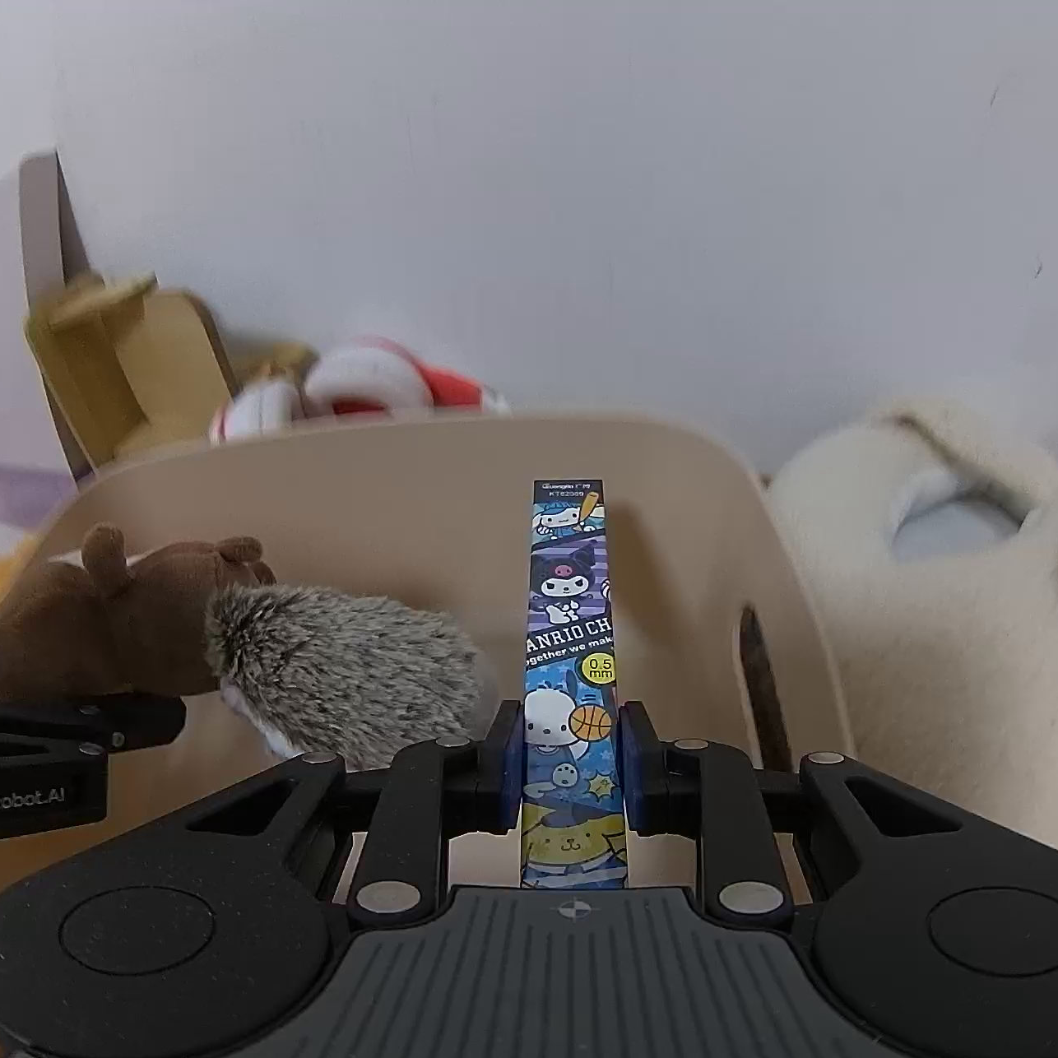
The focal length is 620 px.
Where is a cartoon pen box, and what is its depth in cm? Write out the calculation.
Pixel: (573, 659)
Opposite edges: (523, 686), (615, 683)
Size in the image = sqrt((615 - 523)^2 + (686 - 683)^2) = 92 px
True size ≈ 2.1 cm
Distance from the camera = focal length * true size / size in the image = 620 * 2.1 / 92 = 14.2 cm
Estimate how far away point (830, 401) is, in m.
0.329
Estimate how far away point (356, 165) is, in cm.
28.2
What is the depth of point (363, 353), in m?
0.355
